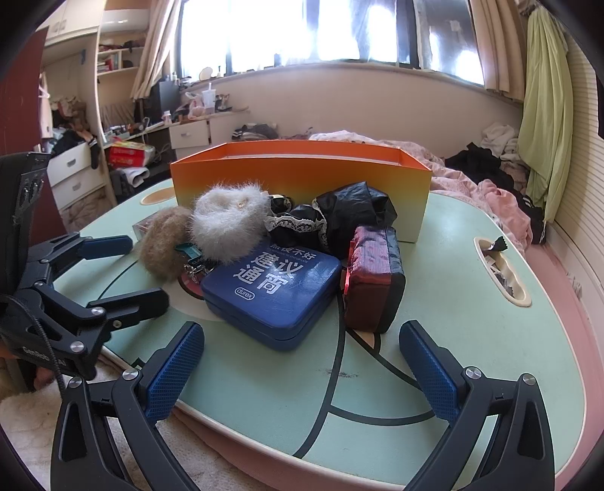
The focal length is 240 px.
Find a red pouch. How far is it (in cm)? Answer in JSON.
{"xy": [373, 279], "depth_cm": 8.9}
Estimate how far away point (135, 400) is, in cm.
4.6
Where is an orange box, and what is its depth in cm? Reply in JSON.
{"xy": [302, 180], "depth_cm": 15.7}
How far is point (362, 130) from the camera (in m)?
0.967
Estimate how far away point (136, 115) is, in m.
1.100
